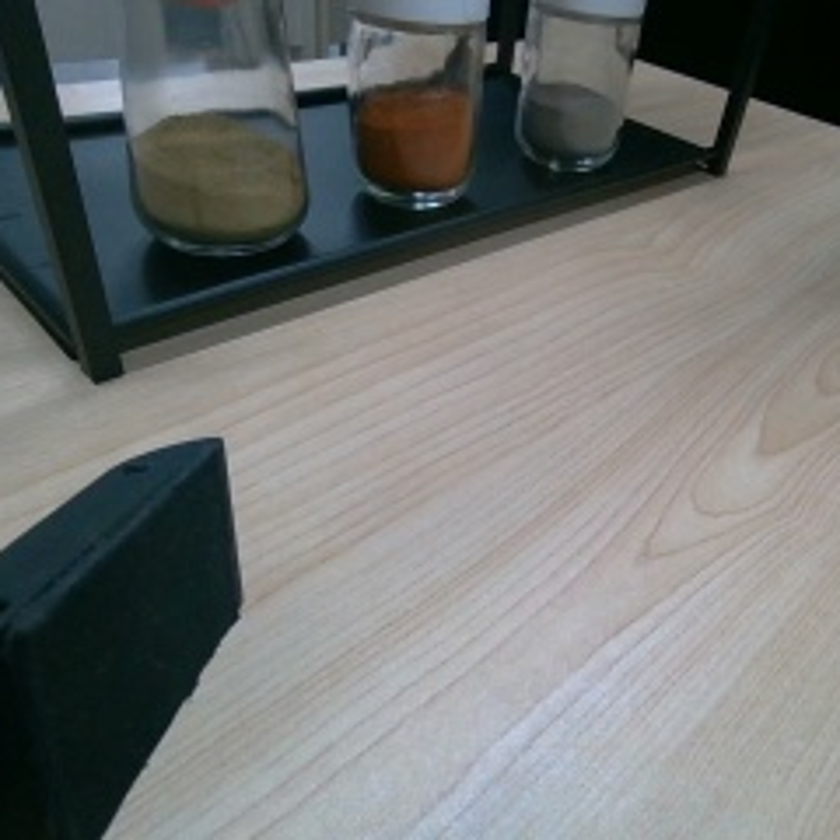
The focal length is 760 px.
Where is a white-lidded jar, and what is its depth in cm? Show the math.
Pixel: (582, 36)
Opposite edges: (524, 77), (625, 88)
Span in the image = sqrt((625 - 524)**2 + (88 - 77)**2) = 102 px
Actual span ~ 5.5 cm
Distance = focal length * actual span / span in the image = 760 * 5.5 / 102 = 41.0 cm
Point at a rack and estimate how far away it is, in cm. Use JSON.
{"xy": [71, 218], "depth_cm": 21.9}
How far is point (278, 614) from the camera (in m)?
0.184
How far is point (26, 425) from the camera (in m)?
0.224
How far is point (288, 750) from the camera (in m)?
0.157
